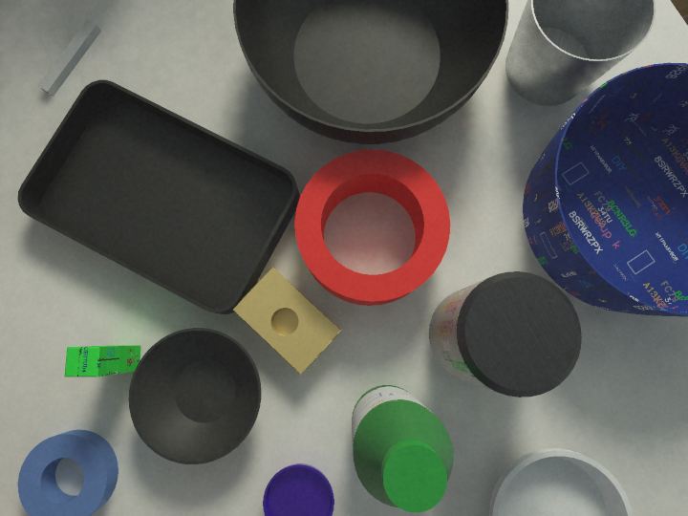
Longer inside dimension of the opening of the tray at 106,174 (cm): 19.0 centimeters
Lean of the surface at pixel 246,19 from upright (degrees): 12 degrees
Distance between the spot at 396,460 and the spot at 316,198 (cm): 19.9 centimeters
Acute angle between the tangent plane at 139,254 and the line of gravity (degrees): 90 degrees
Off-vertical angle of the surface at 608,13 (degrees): 6 degrees
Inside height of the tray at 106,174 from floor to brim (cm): 2.5 centimeters
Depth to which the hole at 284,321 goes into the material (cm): 1.4 centimeters
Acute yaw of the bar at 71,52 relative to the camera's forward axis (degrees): 33 degrees
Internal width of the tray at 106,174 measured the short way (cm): 12.0 centimeters
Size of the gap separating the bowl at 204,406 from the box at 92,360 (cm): 0.8 centimeters
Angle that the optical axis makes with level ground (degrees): 81 degrees
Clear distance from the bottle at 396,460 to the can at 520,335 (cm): 3.2 centimeters
